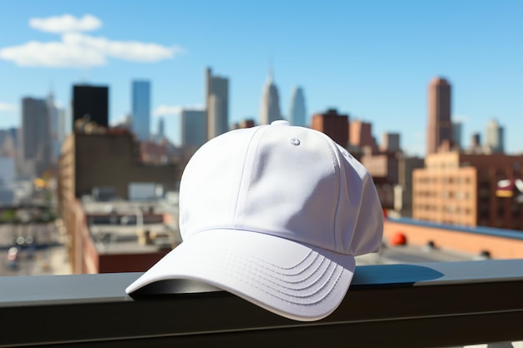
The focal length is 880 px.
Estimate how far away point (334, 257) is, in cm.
80.8
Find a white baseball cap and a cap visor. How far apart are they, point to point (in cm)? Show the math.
White baseball cap: pixel (273, 219), depth ~ 80.8 cm
Cap visor: pixel (261, 271), depth ~ 80.3 cm
Offset across the image ~ 4.9 cm
Depth offset = 80.8 - 80.3 = 0.5 cm
Distance = sqrt(offset across the image**2 + depth offset**2) = sqrt(4.9**2 + 0.5**2) = 4.9 cm
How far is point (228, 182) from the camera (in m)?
0.810
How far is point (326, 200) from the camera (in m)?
0.808
